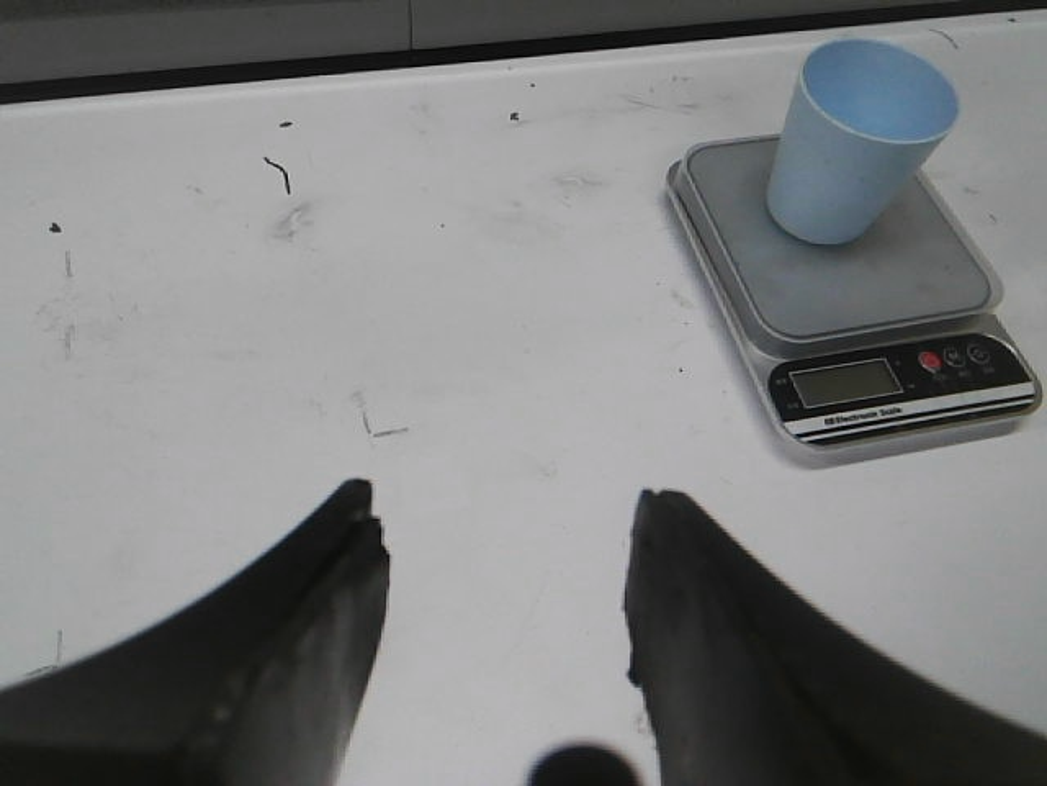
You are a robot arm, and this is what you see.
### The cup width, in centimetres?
6.5 centimetres, roughly.

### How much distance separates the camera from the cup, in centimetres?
40.9 centimetres or so.

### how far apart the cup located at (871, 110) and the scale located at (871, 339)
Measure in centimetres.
About 11.6 centimetres, straight-line.

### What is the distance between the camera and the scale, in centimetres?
41.5 centimetres.

